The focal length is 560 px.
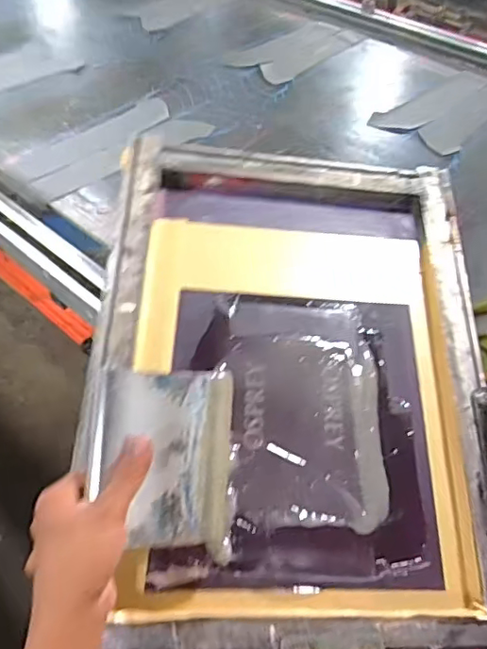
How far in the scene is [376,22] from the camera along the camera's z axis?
1.678 meters

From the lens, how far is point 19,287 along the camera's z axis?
1.383m

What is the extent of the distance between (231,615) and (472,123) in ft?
3.846

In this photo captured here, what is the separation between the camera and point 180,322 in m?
0.608

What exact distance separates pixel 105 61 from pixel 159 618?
151.7 centimetres

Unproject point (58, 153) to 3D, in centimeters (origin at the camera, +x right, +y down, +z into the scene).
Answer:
(-39.4, -36.6, 125.1)

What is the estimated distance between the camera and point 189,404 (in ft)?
1.516

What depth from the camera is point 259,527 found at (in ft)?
1.652

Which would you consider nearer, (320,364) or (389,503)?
(389,503)

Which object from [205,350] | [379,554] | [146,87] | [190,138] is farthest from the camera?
[146,87]

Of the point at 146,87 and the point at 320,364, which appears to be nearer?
the point at 320,364

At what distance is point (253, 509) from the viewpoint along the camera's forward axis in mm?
512

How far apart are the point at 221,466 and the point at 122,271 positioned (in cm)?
23.9

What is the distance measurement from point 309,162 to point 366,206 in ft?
0.296

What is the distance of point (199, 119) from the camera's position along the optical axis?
52.91 inches

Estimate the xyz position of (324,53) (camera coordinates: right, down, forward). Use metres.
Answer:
(0.224, -0.744, 1.538)

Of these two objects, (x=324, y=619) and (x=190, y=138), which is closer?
(x=324, y=619)

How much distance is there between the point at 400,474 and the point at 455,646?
152mm

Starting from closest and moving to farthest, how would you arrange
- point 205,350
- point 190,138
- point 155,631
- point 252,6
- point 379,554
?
point 155,631 → point 379,554 → point 205,350 → point 190,138 → point 252,6

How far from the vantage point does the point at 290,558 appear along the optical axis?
1.616ft

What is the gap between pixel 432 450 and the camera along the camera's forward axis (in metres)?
0.559

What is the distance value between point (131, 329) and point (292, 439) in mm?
194

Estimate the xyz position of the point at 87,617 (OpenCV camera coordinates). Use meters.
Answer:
(-0.102, 0.193, 0.373)
